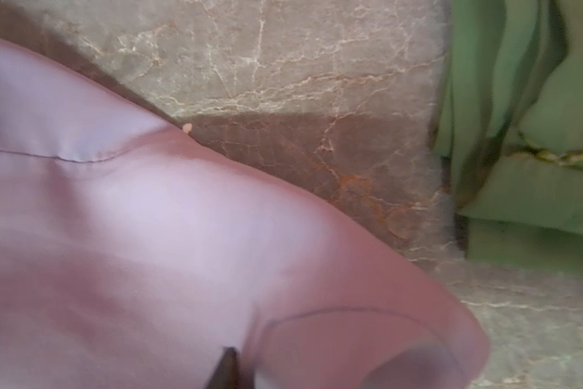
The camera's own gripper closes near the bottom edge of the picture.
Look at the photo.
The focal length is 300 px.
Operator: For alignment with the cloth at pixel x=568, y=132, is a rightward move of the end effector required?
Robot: yes
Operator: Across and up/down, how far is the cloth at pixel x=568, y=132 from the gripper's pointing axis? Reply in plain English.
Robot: The alignment correction needed for the cloth at pixel x=568, y=132 in the tool frame is 11.2 centimetres right and 5.9 centimetres up.
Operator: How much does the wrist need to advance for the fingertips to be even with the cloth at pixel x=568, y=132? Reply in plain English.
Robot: Moving straight along its axis, the tool tip reaches the level of the cloth at pixel x=568, y=132 after 5.0 centimetres.
